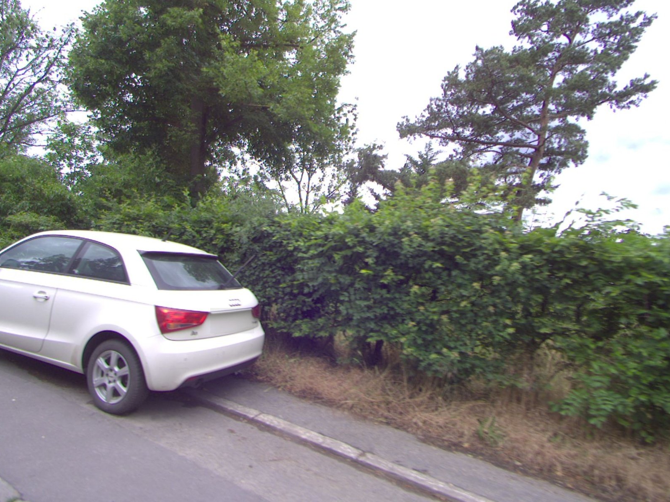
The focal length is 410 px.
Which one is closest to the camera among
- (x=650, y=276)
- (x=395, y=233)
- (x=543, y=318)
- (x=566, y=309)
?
(x=650, y=276)

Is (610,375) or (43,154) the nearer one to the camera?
(610,375)

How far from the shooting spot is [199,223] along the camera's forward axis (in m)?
5.65

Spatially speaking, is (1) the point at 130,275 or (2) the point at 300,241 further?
(2) the point at 300,241

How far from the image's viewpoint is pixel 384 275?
13.9ft

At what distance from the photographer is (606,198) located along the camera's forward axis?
365cm

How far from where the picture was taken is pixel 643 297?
3.30 metres

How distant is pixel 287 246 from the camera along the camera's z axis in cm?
491

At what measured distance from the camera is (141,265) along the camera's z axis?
356cm

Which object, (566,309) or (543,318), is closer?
(566,309)

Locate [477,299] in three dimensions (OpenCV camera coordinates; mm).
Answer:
(1419, 467, 4149)

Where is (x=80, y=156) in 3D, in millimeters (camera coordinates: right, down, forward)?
(-10730, -3827, 17239)

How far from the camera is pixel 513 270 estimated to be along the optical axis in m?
3.52

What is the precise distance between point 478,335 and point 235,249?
332 cm

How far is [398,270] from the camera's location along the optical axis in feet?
13.9

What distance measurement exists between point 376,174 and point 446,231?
8022 millimetres

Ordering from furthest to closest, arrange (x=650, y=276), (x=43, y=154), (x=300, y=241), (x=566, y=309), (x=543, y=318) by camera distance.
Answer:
(x=43, y=154) → (x=300, y=241) → (x=543, y=318) → (x=566, y=309) → (x=650, y=276)

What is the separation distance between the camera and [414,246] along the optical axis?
4.09m

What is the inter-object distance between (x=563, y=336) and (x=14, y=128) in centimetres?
2391

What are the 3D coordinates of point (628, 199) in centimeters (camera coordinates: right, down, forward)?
(240, -40, 345)

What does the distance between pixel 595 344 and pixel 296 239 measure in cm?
320

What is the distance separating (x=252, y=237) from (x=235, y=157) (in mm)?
11407

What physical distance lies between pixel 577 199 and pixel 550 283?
2.34 ft
